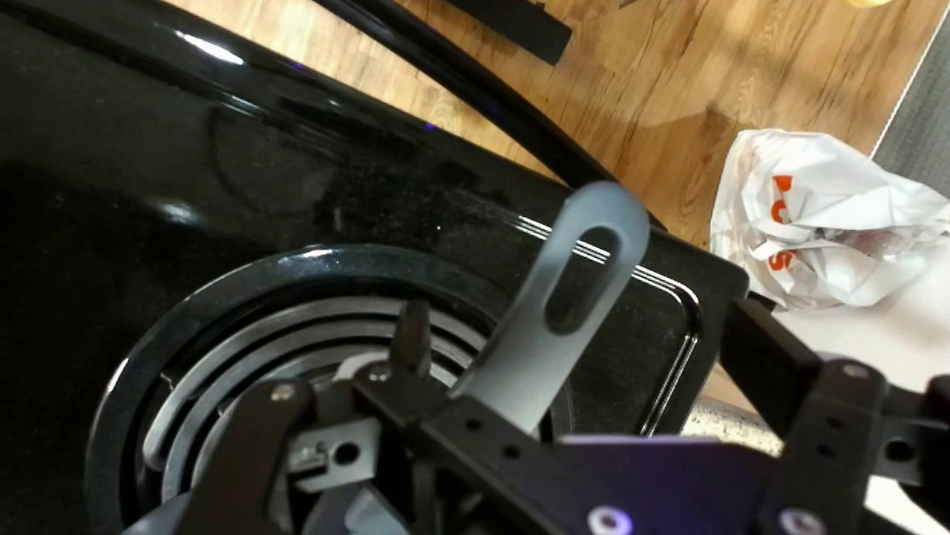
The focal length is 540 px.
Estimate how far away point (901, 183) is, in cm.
102.0
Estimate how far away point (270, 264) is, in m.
0.245
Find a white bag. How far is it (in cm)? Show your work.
Position in the image: (826, 224)
Edge pixels: (781, 305), (860, 153)
Span in pixels = sqrt((860 - 781)^2 + (305 - 153)^2) = 171 px
Physical span ≈ 34.1 cm
Distance from the camera = focal length * physical span / span in pixels = 540 * 34.1 / 171 = 107.7 cm
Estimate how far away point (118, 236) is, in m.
0.229
